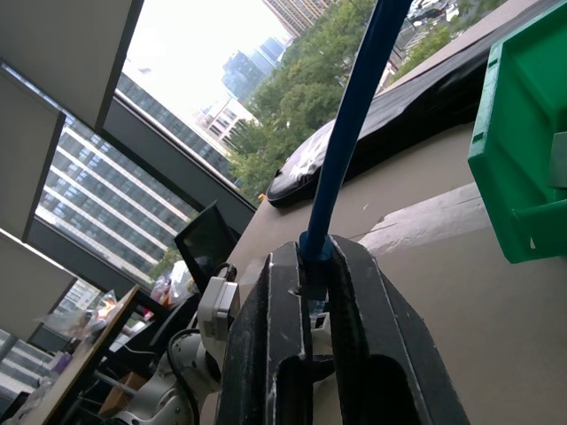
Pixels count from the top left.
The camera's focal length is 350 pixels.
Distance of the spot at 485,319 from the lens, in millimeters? It's roughly 216 mm from the lens.
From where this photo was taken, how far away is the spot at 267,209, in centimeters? That's 78.6 cm.
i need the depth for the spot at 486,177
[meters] Around 0.185 m.
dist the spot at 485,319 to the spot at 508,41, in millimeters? Best guess: 198 mm.
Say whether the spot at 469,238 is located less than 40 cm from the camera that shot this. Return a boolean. True
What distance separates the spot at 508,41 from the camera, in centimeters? 25.0 cm, roughly.
